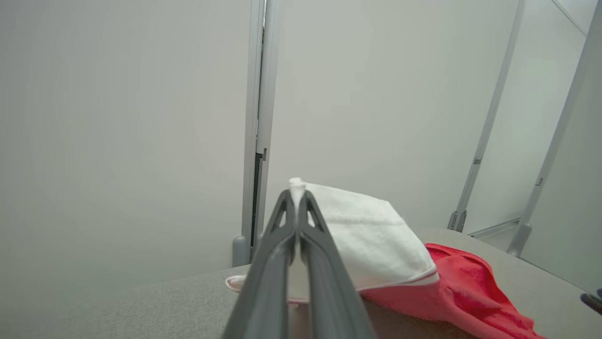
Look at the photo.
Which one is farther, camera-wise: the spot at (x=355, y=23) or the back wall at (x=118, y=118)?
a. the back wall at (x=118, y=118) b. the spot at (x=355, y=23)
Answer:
b
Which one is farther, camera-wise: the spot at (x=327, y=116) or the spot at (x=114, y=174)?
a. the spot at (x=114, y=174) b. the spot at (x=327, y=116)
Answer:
b
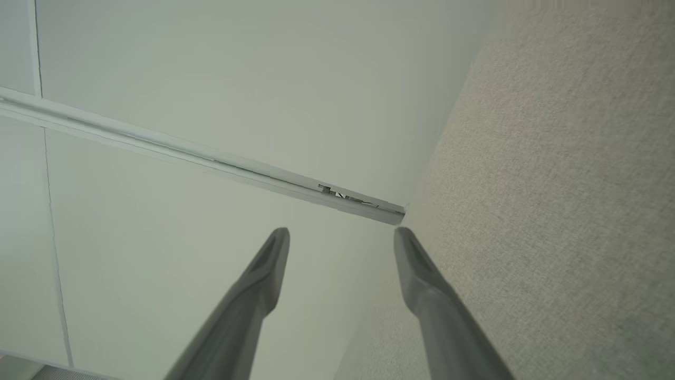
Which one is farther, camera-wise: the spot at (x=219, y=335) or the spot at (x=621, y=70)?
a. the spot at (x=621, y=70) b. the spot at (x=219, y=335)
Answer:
a
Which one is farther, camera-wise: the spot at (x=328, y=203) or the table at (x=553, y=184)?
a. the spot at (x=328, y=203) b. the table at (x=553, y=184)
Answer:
a
